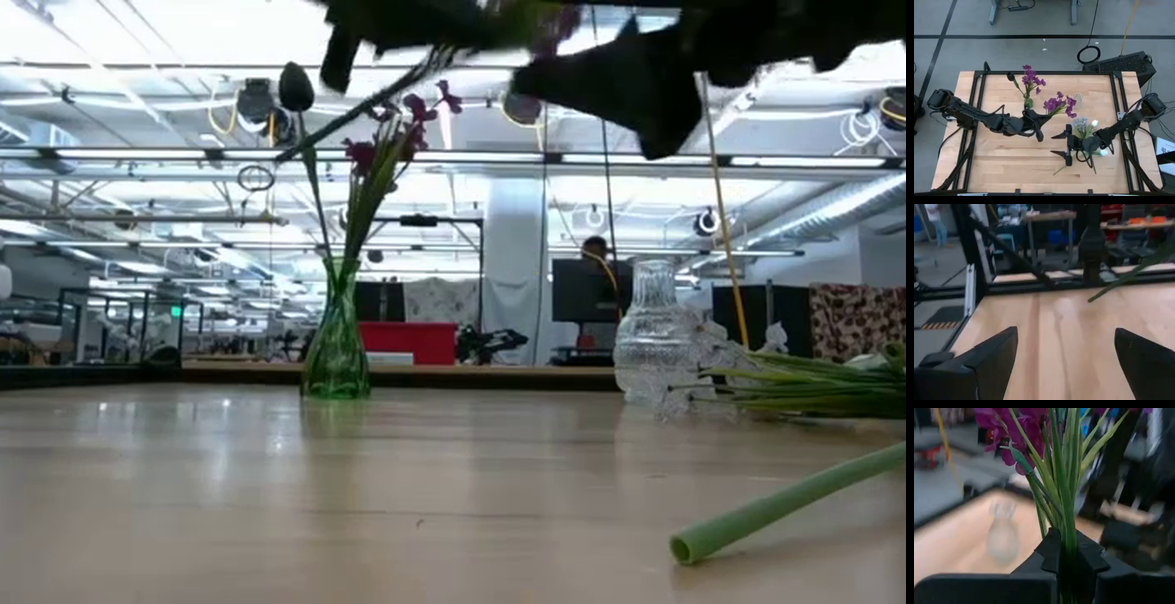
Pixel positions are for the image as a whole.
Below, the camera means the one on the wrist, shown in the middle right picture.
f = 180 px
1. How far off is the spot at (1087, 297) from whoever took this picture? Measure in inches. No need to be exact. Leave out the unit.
20
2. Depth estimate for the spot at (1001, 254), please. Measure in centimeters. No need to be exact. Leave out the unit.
258
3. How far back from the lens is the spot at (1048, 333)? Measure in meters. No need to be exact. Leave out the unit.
0.38
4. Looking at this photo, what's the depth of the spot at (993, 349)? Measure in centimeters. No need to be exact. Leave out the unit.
7
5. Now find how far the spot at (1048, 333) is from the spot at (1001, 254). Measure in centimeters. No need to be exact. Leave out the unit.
241
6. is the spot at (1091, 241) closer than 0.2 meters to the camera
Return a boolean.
false
